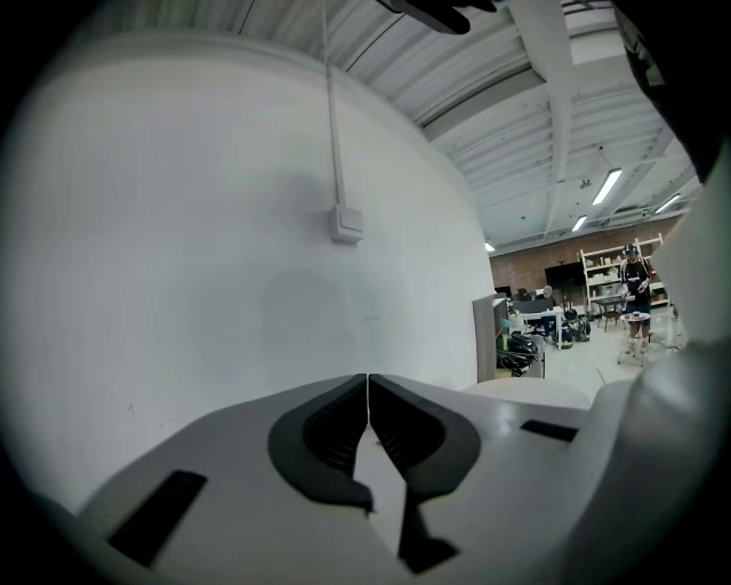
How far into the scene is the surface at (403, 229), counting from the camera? I'd say 0.653m.
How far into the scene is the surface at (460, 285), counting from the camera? I'd say 0.981m.
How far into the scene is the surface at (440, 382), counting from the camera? I'd say 0.696m.
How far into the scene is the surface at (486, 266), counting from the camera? I'd say 1.580m.
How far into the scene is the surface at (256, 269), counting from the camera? I'd say 0.307m.
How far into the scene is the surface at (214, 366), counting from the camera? I'd say 0.232m.
